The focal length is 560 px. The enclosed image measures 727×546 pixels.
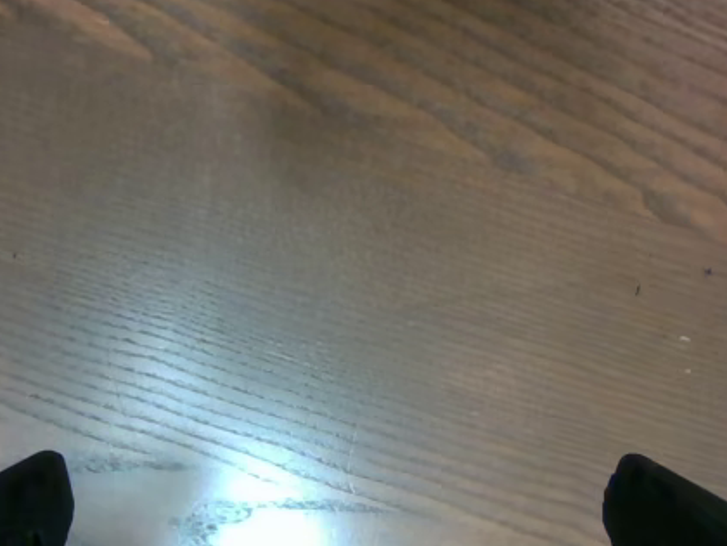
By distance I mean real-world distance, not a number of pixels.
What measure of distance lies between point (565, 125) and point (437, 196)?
70mm

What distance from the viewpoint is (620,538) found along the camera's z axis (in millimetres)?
92

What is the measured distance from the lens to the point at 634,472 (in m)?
0.089

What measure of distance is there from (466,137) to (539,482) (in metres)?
0.182

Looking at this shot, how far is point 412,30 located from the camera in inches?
10.14

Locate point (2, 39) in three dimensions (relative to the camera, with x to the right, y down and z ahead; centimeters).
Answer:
(-15.7, -10.1, 23.6)

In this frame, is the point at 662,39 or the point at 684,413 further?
the point at 684,413

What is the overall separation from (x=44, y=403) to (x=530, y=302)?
0.242 meters

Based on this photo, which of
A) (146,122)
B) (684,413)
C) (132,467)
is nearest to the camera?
(146,122)

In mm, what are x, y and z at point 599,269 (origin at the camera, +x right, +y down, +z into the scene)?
(117, -2, 285)

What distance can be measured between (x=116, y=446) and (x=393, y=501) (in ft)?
0.468

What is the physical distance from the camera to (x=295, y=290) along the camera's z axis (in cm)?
26.8

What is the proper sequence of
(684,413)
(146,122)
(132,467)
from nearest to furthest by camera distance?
(146,122), (132,467), (684,413)

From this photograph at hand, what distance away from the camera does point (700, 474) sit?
0.309 metres

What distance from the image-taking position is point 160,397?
26.7cm

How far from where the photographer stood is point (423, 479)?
0.290 metres

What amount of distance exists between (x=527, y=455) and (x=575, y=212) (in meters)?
0.127

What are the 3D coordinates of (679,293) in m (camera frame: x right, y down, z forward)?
(0.160, 0.011, 0.292)

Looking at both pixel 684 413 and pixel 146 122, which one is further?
pixel 684 413

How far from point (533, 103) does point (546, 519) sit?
215 mm

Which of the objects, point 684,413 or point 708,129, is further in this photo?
point 684,413

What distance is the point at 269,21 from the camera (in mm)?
249

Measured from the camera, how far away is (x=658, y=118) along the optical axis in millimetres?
278
